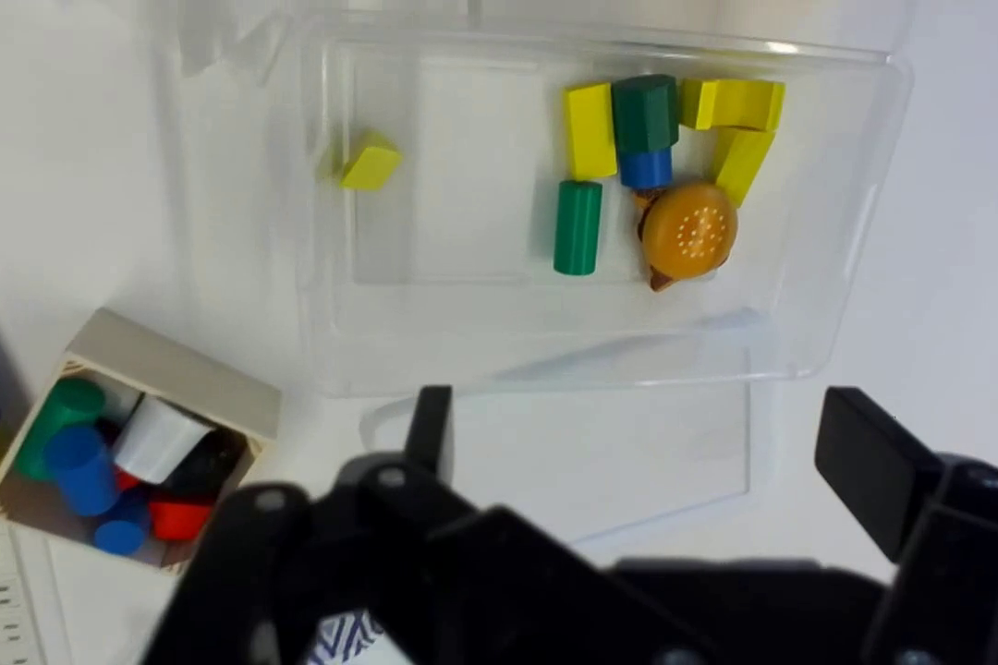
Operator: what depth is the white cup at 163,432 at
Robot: about 413 mm
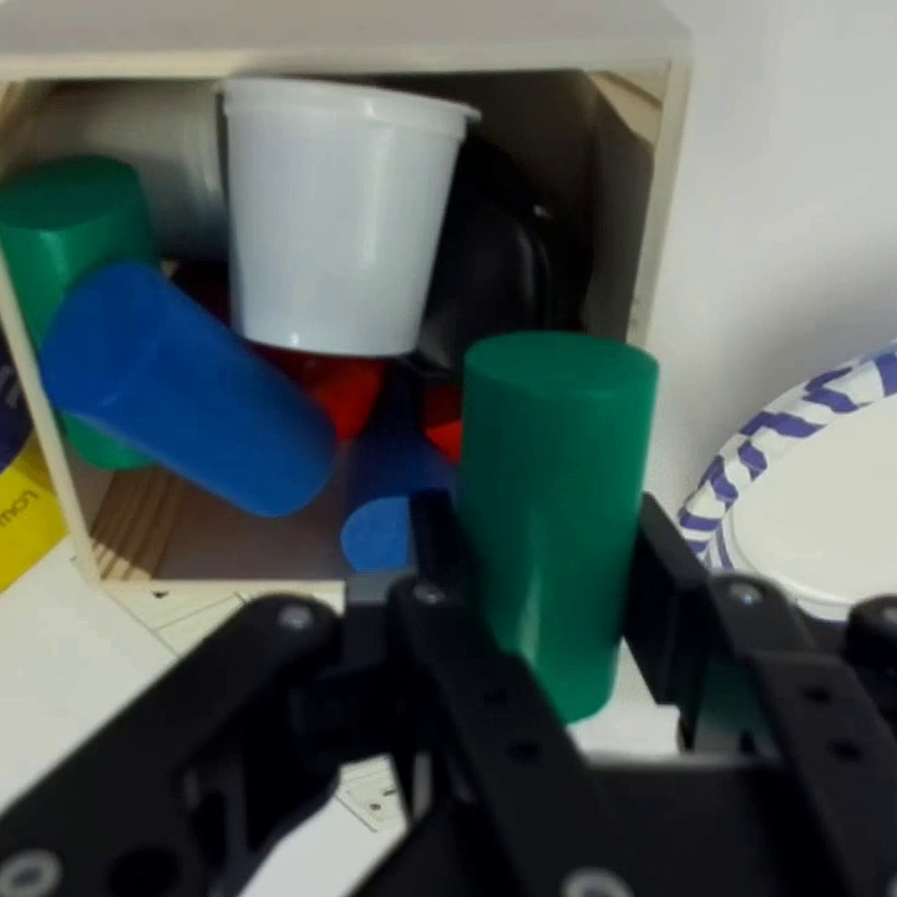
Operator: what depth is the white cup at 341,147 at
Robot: about 154 mm
